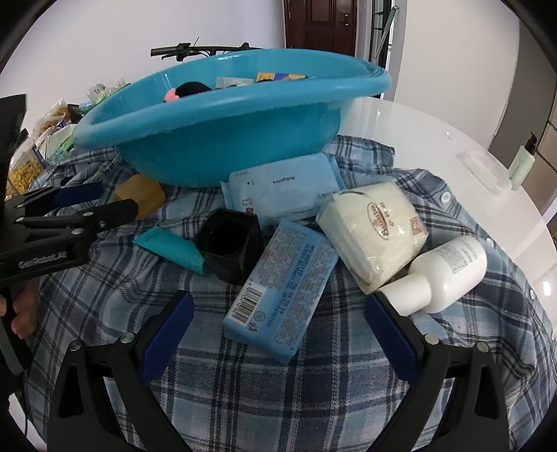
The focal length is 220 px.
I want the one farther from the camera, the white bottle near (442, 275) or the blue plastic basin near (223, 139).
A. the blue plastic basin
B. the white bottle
A
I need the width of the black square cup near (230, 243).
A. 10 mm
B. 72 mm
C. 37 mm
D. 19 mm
C
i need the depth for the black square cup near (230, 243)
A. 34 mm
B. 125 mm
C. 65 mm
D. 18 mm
B
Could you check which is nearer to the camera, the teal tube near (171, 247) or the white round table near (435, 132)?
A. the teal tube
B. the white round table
A
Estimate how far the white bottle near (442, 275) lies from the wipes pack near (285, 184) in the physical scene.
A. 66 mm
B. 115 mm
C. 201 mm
B
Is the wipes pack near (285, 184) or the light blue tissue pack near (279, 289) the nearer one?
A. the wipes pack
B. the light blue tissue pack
B
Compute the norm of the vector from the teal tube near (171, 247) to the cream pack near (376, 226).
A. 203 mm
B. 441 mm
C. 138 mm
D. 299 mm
C
